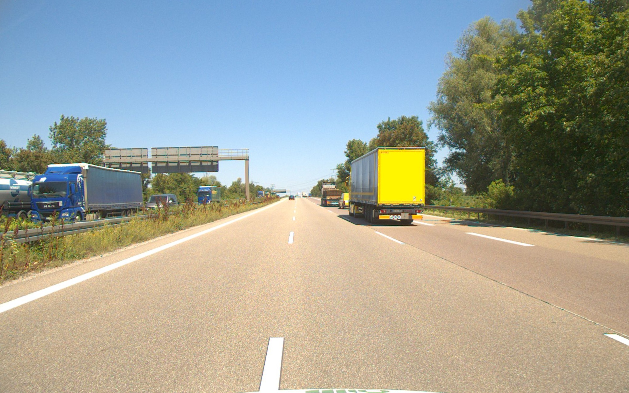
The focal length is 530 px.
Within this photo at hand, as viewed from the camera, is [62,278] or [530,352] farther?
[62,278]

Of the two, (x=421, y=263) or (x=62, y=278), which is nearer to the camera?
(x=62, y=278)

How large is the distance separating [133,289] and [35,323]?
2398 mm

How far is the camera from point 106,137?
251ft

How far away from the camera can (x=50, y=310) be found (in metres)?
7.43

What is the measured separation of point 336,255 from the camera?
14.2 m

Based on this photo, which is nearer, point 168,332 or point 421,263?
point 168,332

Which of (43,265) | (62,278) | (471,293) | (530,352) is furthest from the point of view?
(43,265)

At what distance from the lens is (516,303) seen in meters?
7.61

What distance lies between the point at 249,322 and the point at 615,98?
20.1 meters

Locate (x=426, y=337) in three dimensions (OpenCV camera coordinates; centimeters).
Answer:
(119, 153, 587)

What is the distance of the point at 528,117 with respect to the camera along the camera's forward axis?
26023mm

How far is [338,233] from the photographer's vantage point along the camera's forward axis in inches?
869

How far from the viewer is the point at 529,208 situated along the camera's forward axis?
32.0m

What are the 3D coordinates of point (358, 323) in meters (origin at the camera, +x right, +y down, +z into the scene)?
(0.48, 1.53, 6.51)

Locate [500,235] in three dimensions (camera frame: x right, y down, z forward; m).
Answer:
(7.12, 1.60, 20.81)

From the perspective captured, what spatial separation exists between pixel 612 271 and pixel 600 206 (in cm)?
1563

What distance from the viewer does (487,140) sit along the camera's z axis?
61.1m

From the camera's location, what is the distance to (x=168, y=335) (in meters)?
5.91

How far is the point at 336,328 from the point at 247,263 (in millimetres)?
6583

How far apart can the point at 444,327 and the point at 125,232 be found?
1513cm

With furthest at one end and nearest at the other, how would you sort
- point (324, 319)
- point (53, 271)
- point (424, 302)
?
point (53, 271), point (424, 302), point (324, 319)

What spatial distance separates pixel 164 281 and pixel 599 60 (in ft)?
67.7
